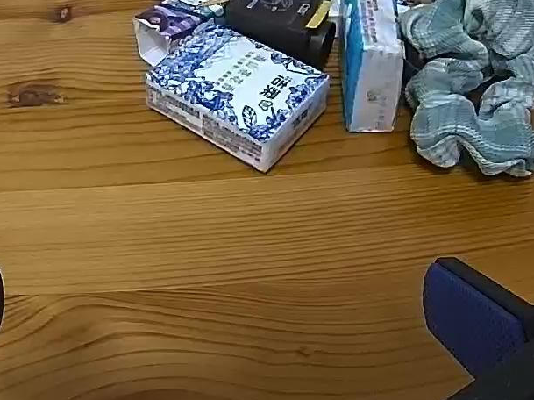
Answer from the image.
**Question:** Is the width of the blue-and-white patterned box at (247, 97) above 10 cm?
[A] No
[B] Yes
**Answer:** A

